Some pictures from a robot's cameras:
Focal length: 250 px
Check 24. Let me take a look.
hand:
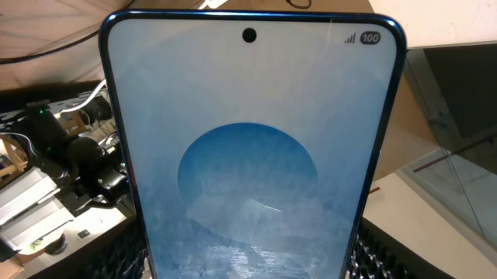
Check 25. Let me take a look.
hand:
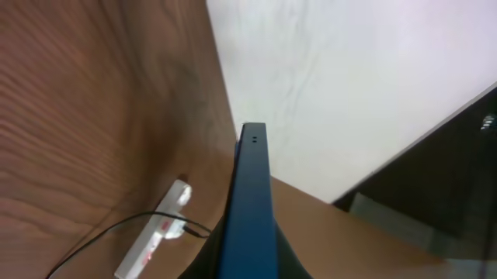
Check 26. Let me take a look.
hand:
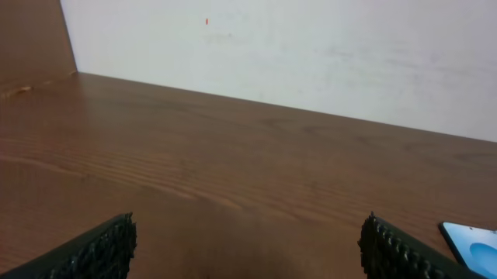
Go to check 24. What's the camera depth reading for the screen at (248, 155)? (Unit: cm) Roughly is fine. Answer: about 7 cm
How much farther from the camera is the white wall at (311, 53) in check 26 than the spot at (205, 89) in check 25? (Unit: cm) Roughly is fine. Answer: 7 cm
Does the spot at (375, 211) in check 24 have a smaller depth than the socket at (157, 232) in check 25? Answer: nope
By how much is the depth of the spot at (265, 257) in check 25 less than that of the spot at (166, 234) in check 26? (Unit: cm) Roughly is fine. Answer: 22 cm
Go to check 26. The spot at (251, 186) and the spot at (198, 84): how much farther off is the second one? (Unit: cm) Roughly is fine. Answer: about 26 cm
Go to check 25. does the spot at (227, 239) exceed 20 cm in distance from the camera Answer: nope
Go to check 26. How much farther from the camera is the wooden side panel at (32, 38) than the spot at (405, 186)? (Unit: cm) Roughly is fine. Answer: about 14 cm
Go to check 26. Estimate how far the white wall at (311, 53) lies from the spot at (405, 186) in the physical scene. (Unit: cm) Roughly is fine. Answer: about 32 cm
